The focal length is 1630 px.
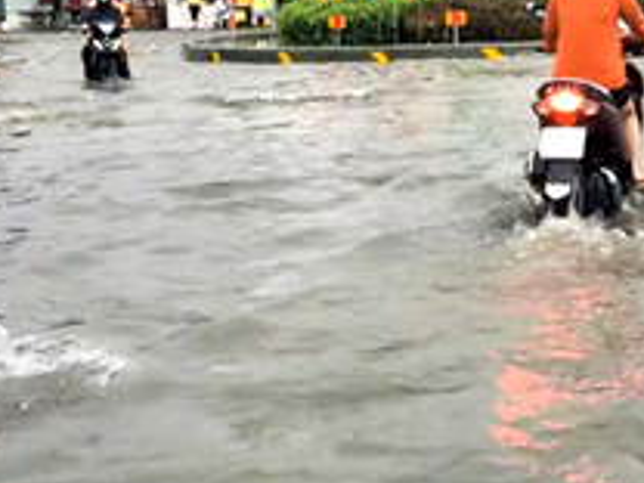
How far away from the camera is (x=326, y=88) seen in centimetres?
1949

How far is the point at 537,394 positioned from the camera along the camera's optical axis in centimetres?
500

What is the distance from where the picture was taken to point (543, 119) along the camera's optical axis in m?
7.61

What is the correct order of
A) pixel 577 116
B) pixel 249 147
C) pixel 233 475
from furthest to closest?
pixel 249 147
pixel 577 116
pixel 233 475

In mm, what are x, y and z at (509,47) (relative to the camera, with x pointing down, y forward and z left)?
(-2995, 25267, -2902)

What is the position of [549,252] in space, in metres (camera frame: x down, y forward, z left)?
(0.05, 7.36, -1.03)

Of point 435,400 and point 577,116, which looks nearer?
point 435,400

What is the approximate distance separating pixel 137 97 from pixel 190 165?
7600 millimetres

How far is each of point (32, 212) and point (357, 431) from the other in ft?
17.2

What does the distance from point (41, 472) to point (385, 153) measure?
7.81 meters

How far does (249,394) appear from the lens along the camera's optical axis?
5.12 meters

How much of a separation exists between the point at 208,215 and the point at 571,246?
2447 mm

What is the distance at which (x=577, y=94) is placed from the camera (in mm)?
7498

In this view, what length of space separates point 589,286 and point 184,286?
1728 mm

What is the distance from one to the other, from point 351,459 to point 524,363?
1.17m

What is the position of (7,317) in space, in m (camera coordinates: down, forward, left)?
(0.30, 6.49, 1.25)

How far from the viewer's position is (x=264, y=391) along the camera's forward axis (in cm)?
516

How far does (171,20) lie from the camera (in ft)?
176

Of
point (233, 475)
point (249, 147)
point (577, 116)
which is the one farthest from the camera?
point (249, 147)

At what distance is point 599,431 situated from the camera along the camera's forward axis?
4588 mm

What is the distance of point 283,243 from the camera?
26.5 feet

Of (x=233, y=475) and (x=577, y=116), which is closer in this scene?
(x=233, y=475)

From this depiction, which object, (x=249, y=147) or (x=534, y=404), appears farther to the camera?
(x=249, y=147)
